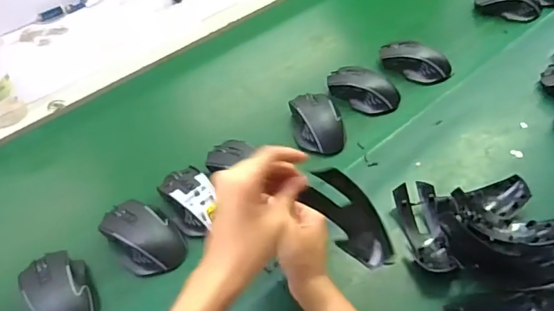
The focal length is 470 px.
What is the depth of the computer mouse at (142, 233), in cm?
58.6
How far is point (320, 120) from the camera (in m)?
0.682
